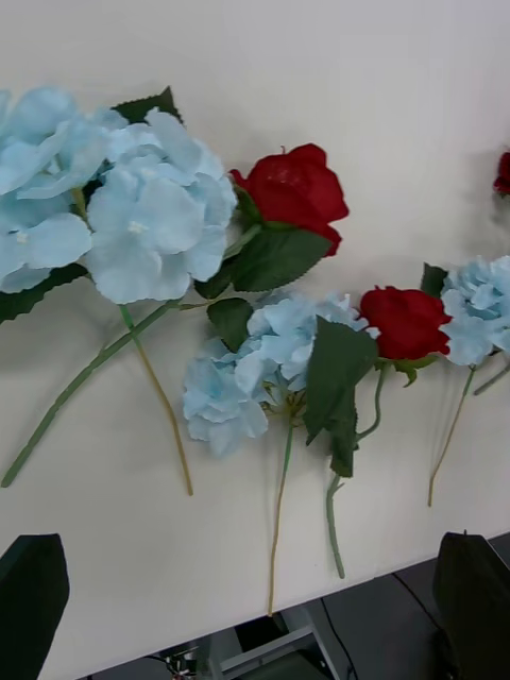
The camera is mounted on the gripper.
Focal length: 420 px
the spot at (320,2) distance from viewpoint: 33 cm.
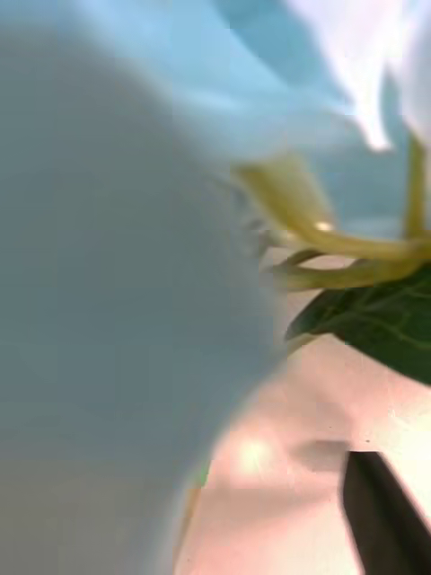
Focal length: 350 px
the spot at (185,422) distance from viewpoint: 7 cm.
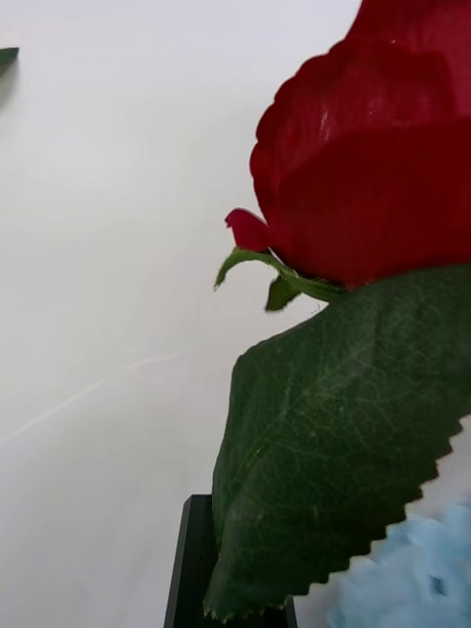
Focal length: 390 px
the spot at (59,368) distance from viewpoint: 21 cm.
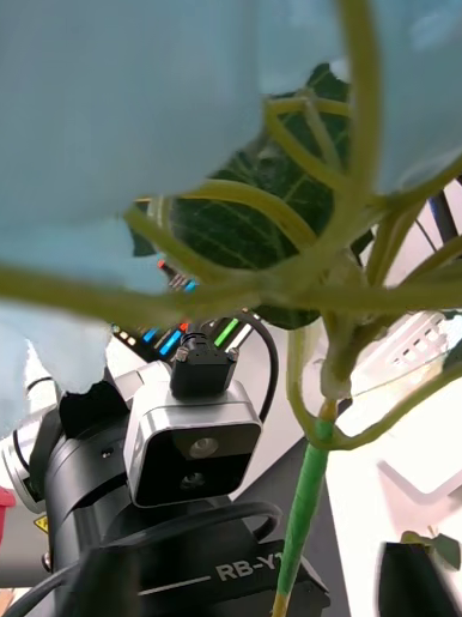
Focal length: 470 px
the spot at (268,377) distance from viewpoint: 263 cm.
